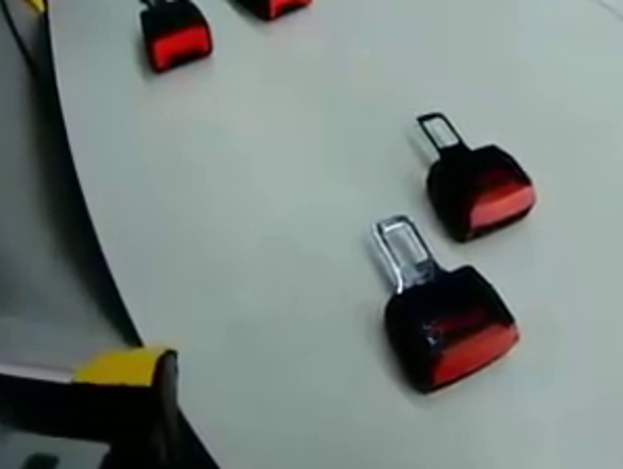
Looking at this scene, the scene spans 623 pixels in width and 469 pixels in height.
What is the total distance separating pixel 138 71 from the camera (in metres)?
0.308

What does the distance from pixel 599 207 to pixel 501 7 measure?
0.252 m

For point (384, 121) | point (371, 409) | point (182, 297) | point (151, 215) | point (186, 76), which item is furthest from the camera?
point (186, 76)

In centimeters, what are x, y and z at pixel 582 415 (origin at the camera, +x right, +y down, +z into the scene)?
(12.7, 9.7, 17.7)

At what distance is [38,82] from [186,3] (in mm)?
153

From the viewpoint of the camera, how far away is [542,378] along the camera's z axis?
0.622ft

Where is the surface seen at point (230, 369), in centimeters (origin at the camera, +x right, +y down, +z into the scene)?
(-4.0, 6.3, 19.8)

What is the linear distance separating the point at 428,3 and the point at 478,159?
227 mm

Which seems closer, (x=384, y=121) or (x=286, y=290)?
(x=286, y=290)

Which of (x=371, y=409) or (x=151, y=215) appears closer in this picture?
(x=371, y=409)

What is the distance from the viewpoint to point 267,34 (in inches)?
13.07

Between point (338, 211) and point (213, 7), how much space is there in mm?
245

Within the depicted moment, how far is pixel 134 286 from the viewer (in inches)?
8.63

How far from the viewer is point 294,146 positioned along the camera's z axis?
0.267m

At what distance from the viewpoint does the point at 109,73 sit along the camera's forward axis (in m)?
0.308

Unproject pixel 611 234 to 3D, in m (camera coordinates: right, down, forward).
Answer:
(0.185, 0.006, 0.231)

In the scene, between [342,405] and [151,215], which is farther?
[151,215]

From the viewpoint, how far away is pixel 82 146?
10.58 inches

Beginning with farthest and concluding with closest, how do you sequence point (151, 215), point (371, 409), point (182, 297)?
point (151, 215), point (182, 297), point (371, 409)

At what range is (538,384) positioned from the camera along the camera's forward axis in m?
0.188

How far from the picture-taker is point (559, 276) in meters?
0.218

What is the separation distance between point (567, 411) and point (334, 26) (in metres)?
0.328

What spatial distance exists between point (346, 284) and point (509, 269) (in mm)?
88
